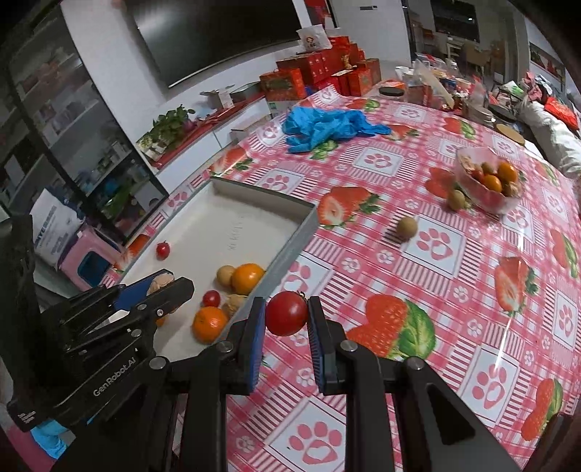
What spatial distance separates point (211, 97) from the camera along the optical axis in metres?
1.516

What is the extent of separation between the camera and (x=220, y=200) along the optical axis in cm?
36.0

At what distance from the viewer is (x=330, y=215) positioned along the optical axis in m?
0.283

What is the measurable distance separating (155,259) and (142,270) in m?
0.029

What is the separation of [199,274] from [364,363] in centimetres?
25.5

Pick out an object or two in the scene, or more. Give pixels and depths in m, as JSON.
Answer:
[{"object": "red tomato", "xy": [286, 313], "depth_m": 0.109}]

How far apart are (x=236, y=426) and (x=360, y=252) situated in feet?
0.746

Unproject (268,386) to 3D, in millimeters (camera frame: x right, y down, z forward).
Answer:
(-16, 132, 183)

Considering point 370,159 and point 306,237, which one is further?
point 370,159

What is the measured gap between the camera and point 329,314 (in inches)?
8.27

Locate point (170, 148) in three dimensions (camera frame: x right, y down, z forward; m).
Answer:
(-0.861, -0.754, 1.405)

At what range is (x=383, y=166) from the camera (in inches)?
12.35

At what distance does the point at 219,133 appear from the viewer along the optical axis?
4.961ft

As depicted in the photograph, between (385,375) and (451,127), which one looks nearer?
(385,375)

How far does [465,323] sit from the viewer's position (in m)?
0.158

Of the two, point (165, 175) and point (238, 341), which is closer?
point (238, 341)

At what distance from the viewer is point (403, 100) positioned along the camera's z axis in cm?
56.7

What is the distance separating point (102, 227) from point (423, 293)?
165.6 cm
